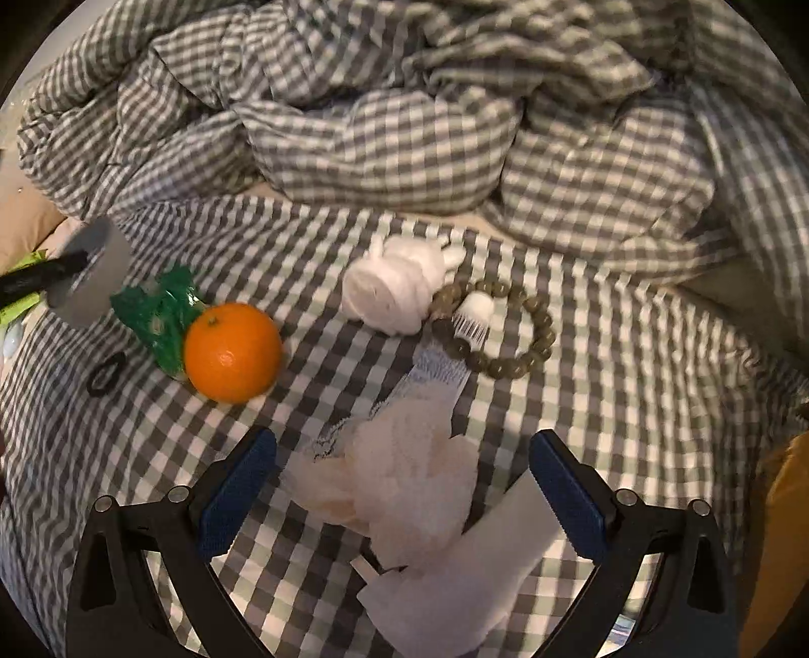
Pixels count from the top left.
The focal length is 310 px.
In the camera view, which way is the crumpled tissue from the green packet: left or right? -> right
For the white figurine to end up at the green packet, does it shift right or left? -> left
To get the white figurine onto the crumpled tissue, is the required image direction down or up? -> down
Which 3D move takes the folded white wrapper located at <455, 592> to the small white bottle located at <473, 319>, stated as camera left/right, up/down and forward/back distances? [millimetres] Use signs: + is right and up and forward. -> [21, 97, 94]
Say whether the crumpled tissue appears up or down from the green packet in the image. -> down
